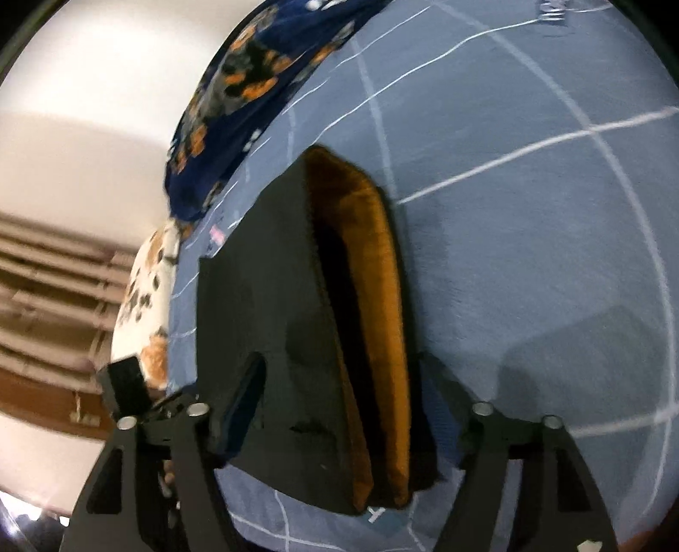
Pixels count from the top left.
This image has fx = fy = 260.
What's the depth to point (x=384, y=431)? 0.106 meters
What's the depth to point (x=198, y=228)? 0.614 meters
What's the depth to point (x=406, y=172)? 0.150 meters
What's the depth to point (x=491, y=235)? 0.105 meters
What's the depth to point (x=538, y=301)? 0.083 meters
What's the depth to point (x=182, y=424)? 0.062 meters
